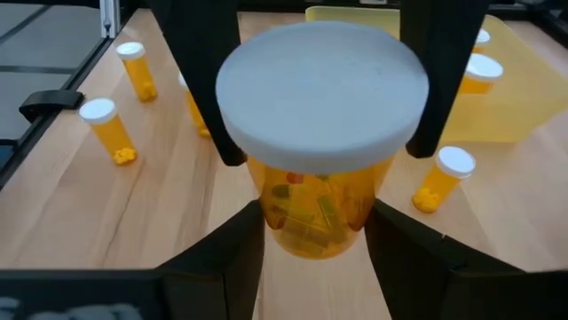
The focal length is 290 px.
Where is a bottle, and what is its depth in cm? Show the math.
Position in the image: (130, 52)
Edge pixels: (127, 43), (153, 99)
Size in the image = √((153 - 127)² + (99 - 43)²) = 62 px
Physical size ≈ 6.4 cm
Depth = focal length × physical size / size in the image = 290 × 6.4 / 62 = 29.9 cm
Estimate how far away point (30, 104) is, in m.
0.314
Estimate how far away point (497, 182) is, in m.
0.281
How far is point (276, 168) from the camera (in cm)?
5.8
